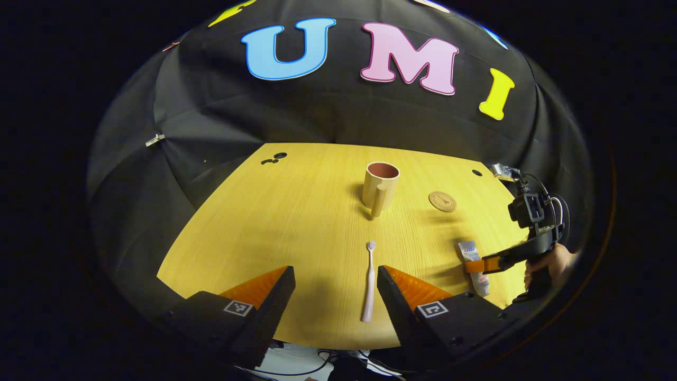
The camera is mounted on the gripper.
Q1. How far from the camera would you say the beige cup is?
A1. The camera is 13.2 inches from the beige cup.

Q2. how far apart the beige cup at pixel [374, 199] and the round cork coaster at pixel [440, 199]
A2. approx 9.5 inches

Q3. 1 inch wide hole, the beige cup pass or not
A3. nope

